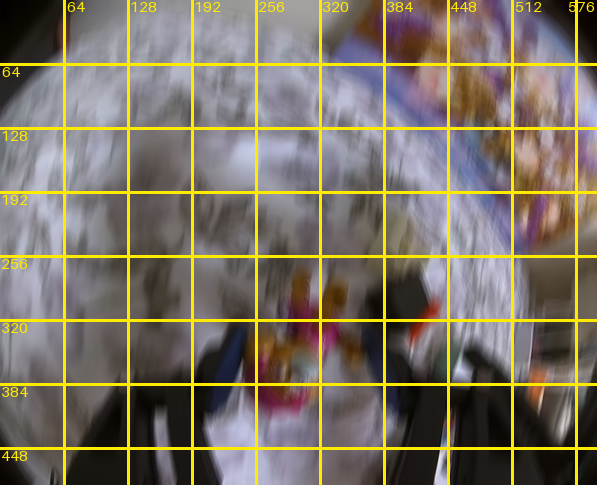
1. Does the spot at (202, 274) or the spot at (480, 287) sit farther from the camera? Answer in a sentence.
Of the spot at (202, 274) and the spot at (480, 287), the one sitting further away is the spot at (480, 287).
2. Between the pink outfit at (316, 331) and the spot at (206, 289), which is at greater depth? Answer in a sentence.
Between the spot at (206, 289) and the pink outfit at (316, 331), the one that lies farther from the camera is the spot at (206, 289).
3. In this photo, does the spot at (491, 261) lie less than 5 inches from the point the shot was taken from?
no
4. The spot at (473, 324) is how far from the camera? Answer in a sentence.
Seen from the camera, the spot at (473, 324) lies at a depth of 9.7 inches.
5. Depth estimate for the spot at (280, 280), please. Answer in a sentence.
The image puts the spot at (280, 280) at a depth of 6.4 inches.
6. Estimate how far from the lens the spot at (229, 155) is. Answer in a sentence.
The distance between the lens and the spot at (229, 155) is 6.4 inches.
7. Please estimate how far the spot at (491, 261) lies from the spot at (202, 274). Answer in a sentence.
The direct distance between the spot at (491, 261) and the spot at (202, 274) works out to 17.2 inches.
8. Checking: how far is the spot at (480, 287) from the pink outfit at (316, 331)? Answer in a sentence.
The vector from the spot at (480, 287) to the pink outfit at (316, 331) has a length of 12.4 inches.
